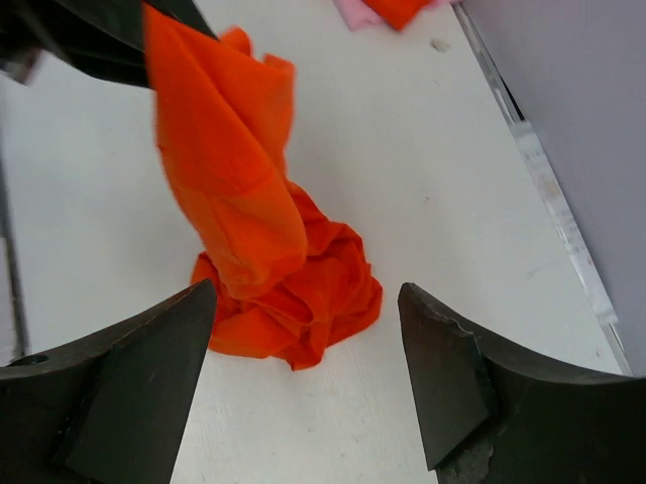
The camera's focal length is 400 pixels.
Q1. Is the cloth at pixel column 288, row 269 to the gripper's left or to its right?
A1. Left

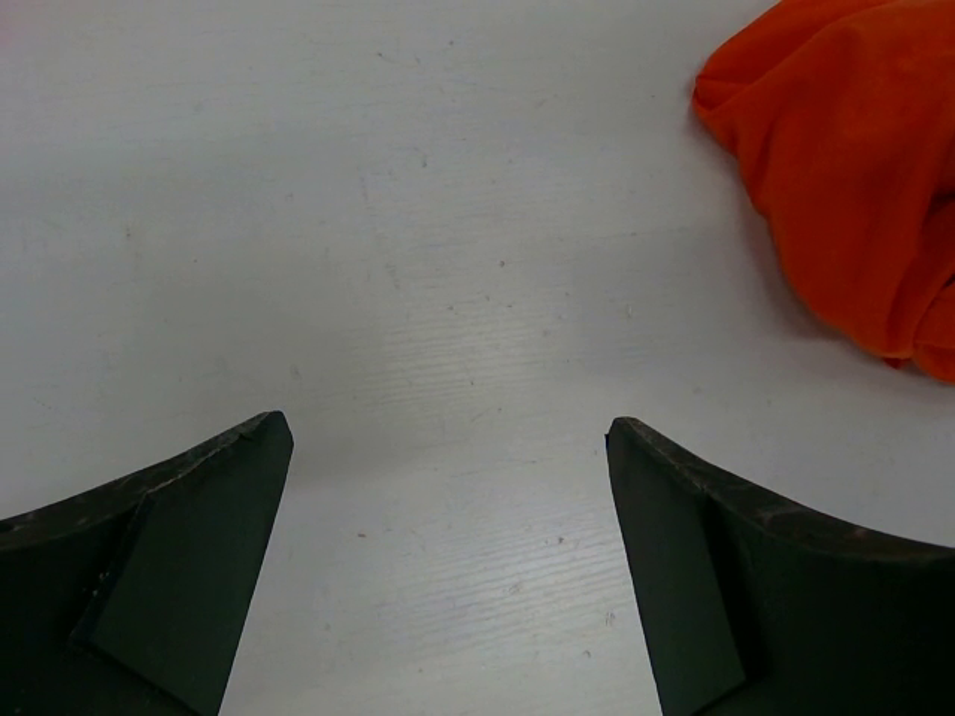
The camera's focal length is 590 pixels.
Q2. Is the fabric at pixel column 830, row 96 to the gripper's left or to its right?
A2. Right

